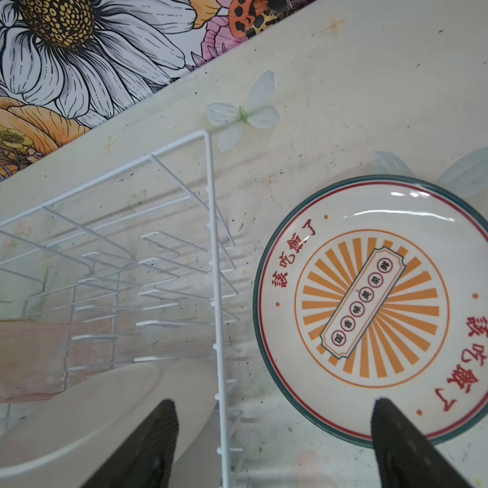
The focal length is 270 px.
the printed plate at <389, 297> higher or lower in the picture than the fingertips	Higher.
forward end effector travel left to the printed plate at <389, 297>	12.4 cm.
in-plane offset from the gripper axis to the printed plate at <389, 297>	9.6 cm to the right, then 4.0 cm down.
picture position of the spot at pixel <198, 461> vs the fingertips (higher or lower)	Lower.
